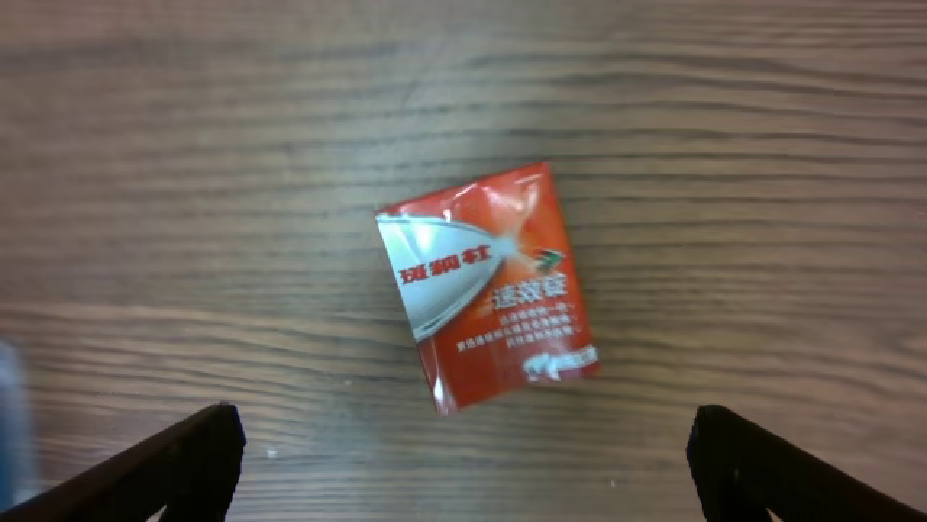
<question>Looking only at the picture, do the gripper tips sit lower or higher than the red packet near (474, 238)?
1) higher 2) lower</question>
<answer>2</answer>
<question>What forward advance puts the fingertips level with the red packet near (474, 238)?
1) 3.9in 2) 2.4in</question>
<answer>1</answer>
